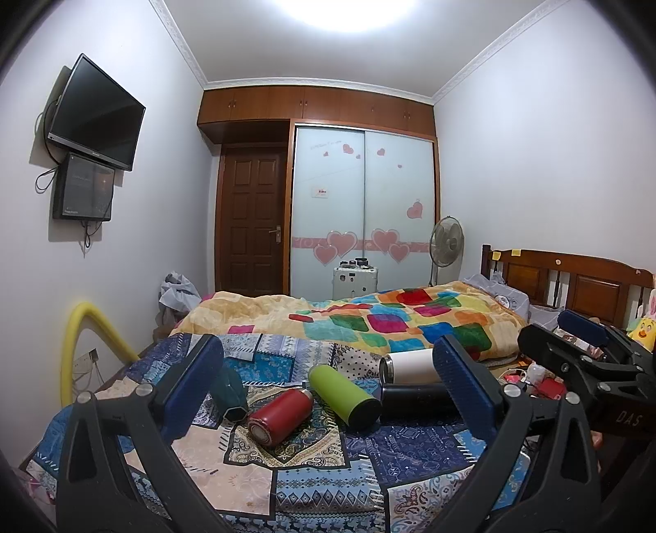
> between point [199, 273] and point [306, 459] which is further from camera
point [199, 273]
> between point [377, 117] and point [147, 269] which is further from camera
point [377, 117]
> between point [401, 149] and point [184, 297] which is further from camera
point [401, 149]
> What distance is point [340, 304] from the camera at in metres? Just the number.
1.29
> Distance from point [147, 269] to point [306, 459] in metres? Just the number.
1.75
> If you measured straight from point [184, 297] to point [340, 304] with a ruler, what would you get in metres? Just the number.
1.22
